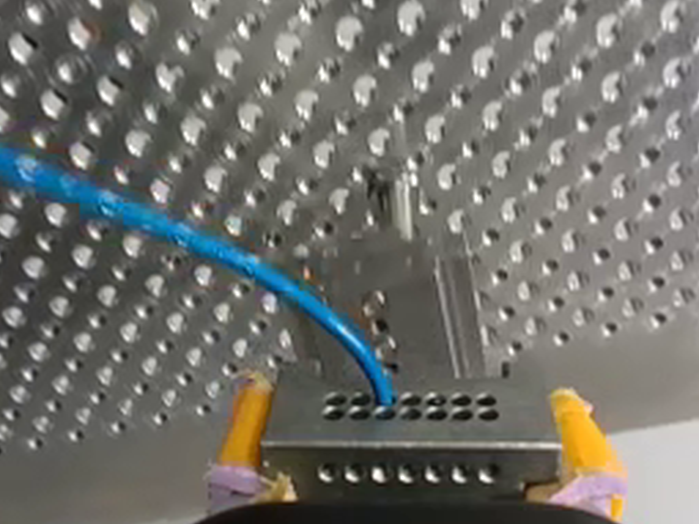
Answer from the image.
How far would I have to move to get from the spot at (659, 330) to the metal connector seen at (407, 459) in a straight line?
25.5 centimeters
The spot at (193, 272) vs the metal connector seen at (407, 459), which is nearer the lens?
The metal connector seen at (407, 459)
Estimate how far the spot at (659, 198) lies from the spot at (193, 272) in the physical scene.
17.7 centimeters
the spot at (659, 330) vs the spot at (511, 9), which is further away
The spot at (659, 330)
